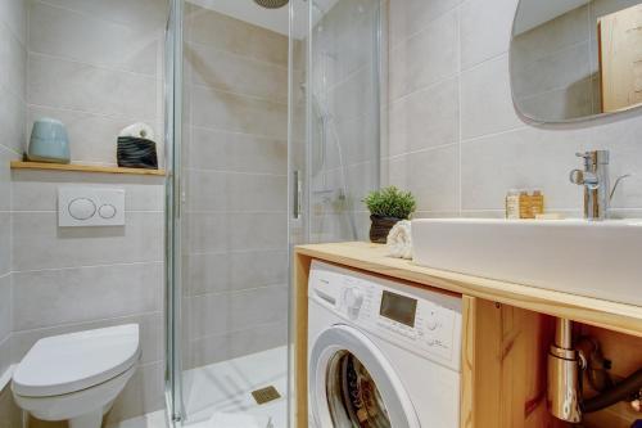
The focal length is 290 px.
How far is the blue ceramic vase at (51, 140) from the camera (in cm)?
140.8
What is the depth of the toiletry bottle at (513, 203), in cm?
83.6
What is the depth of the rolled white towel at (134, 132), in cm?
161.5
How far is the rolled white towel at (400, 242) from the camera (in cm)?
83.2
